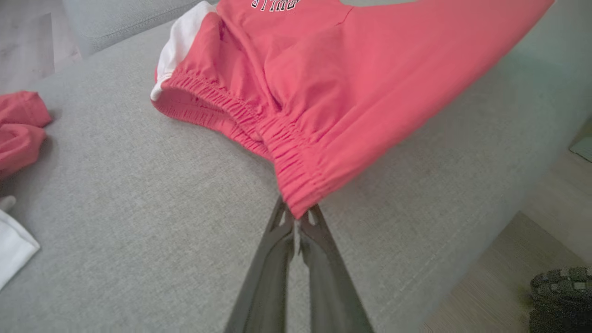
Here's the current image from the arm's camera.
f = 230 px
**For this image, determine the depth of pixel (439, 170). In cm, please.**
roughly 17.7 centimetres

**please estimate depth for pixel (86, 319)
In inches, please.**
roughly 5.0 inches

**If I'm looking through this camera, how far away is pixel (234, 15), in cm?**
roughly 22.3 centimetres

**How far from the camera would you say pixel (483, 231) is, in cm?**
roughly 16.9 centimetres

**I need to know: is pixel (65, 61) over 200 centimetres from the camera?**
no

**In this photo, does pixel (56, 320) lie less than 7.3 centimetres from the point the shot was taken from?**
no

